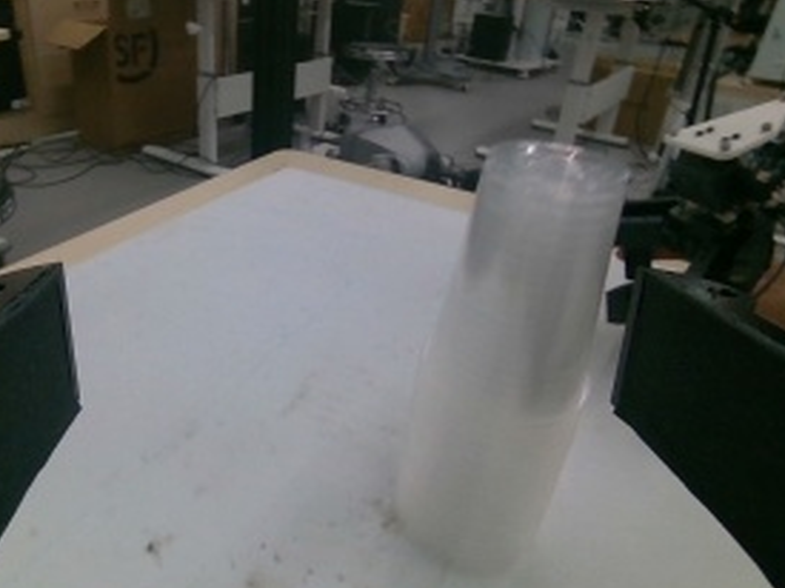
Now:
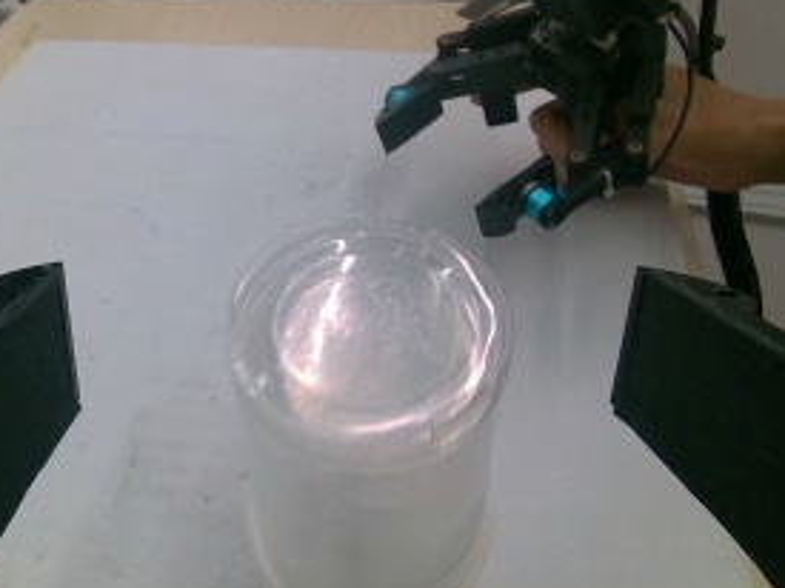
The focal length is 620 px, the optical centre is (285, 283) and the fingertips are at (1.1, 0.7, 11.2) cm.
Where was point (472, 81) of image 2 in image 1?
[622, 235]
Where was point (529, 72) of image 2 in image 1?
[666, 235]
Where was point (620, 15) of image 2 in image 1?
[741, 203]
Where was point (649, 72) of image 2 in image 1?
[757, 241]
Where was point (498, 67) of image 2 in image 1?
[642, 228]
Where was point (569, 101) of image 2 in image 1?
[690, 254]
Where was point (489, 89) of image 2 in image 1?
[633, 246]
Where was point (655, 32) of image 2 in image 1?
[765, 217]
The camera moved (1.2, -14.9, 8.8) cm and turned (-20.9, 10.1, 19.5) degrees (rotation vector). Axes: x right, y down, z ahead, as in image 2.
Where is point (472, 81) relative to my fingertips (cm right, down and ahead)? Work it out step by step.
Match in image 1: (622, 235)
Lens distortion: small
Without the rotation = (622, 235) rotated by (20.9, -10.1, -19.5) degrees = (450, -96)
Parallax in y = -96 − 81 = -177 px
Pixels from centre = -96 − 283 = -379 px
Depth = (focal length × move down − pixels from centre × move ahead) ÷ parallax = (620 × (-14.9) − (-379) × 8.8) ÷ (-177) = (-9238 − (-3335.2)) ÷ (-177) = -5902.8 ÷ (-177) = 33.3 cm
Right of the camera = (x − centre x) × depth ÷ focal length = (472 − 285) × 33.3 ÷ 620 = 10.0 cm
Down from the camera = (y − centre y) × depth ÷ focal length = (81 − 283) × 33.3 ÷ 620 = -10.8 cm
Offset = (right, down, depth) − fingertips = (10.0, -10.8, 33.3) − (1.1, 0.7, 11.2) = (8.9, -11.5, 22.1) cm
Between the fingers? no
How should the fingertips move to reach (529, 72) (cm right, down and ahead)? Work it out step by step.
Match in image 1: (666, 235)
Lens distortion: small
Without the rotation = (666, 235) rotated by (20.9, -10.1, -19.5) degrees = (492, -109)
Parallax in y = -109 − 72 = -181 px
Pixels from centre = -109 − 283 = -392 px
Depth = (focal length × move down − pixels from centre × move ahead) ÷ parallax = (620 × (-14.9) − (-392) × 8.8) ÷ (-181) = (-9238 − (-3449.6)) ÷ (-181) = -5788.4 ÷ (-181) = 32.0 cm
Right of the camera ≈ 12.7 cm
Down from the camera ≈ -11.0 cm
Offset = (right, down, depth) − fingertips = (12.7, -11.0, 32.0) − (1.1, 0.7, 11.2) = (11.6, -11.7, 20.8) cm
Between the fingers? no
